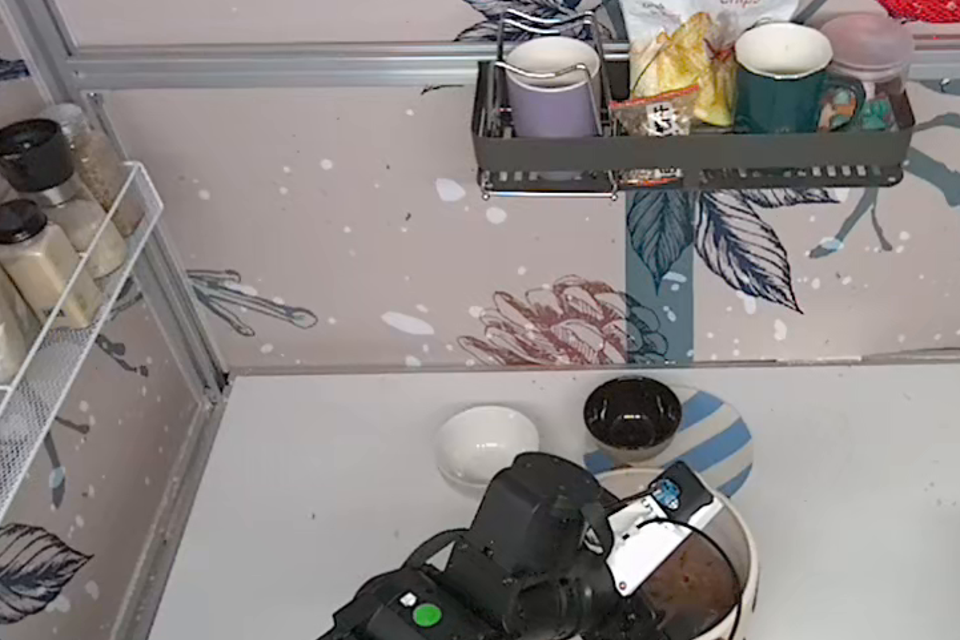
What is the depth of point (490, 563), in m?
0.563
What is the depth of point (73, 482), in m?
0.988
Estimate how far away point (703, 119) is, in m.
0.885
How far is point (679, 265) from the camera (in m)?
1.196
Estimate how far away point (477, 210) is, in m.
1.129
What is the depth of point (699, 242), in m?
1.174
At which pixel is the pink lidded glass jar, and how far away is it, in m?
(880, 68), 0.850 m
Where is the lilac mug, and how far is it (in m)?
(554, 79), 0.800 m
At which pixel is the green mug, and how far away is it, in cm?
(776, 81), 81.1 cm
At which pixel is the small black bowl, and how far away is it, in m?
(631, 414), 1.137 m
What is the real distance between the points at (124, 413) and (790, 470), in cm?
76.5
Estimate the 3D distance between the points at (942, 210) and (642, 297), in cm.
37.2
